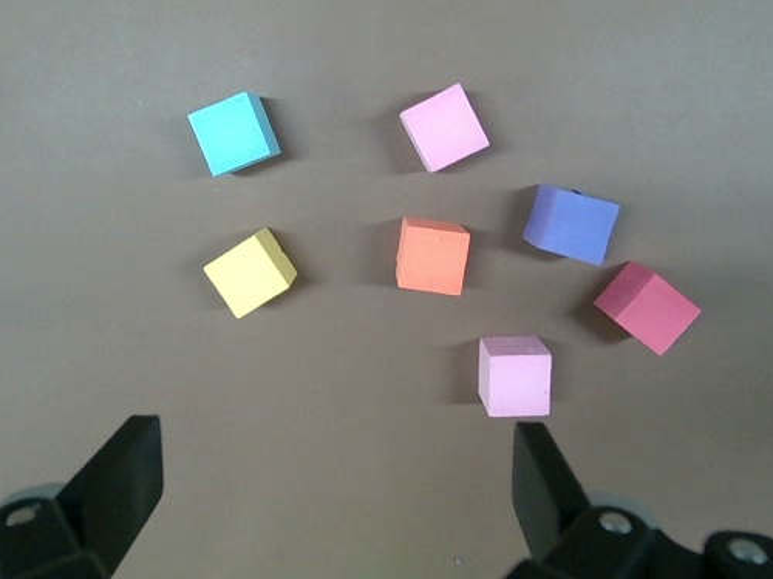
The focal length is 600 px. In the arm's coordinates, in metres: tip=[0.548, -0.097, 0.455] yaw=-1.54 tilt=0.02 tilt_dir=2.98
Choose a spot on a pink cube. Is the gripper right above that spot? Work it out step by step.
Pink cube: at (514, 363)
Spot straight below the gripper: (368, 239)
Error right in the image ≈ 0.138 m
Error up in the image ≈ -0.116 m
Image right, in the arm's axes = (cos(yaw), sin(yaw)) = (cos(-1.54), sin(-1.54)) = (0.031, -1.000)
Image up, in the arm's axes = (-sin(yaw), cos(yaw)) = (1.000, 0.031)
Move = error right * image right + error up * image up = 0.138 * (0.031, -1.000) + (-0.116) * (1.000, 0.031) = (-0.112, -0.142) m
Target = tip + move = (0.548, -0.097) + (-0.112, -0.142) = (0.436, -0.239) m
Distance to move = sqrt((-0.112)^2 + (-0.142)^2) = 0.181 m
Lined up (within 0.02 m)? 0.181 >= 0.02, so no
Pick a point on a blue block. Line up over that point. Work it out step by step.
Blue block: at (232, 128)
Spot straight below the gripper: (368, 239)
Error right in the image ≈ -0.120 m
Error up in the image ≈ 0.114 m
Image right, in the arm's axes = (cos(yaw), sin(yaw)) = (cos(-1.54), sin(-1.54)) = (0.031, -1.000)
Image up, in the arm's axes = (-sin(yaw), cos(yaw)) = (1.000, 0.031)
Move = error right * image right + error up * image up = -0.120 * (0.031, -1.000) + 0.114 * (1.000, 0.031) = (0.110, 0.124) m
Target = tip + move = (0.548, -0.097) + (0.110, 0.124) = (0.658, 0.027) m
Distance to move = sqrt(0.110^2 + 0.124^2) = 0.166 m
Lined up before the move (within 0.02 m)? 0.166 >= 0.02, so no
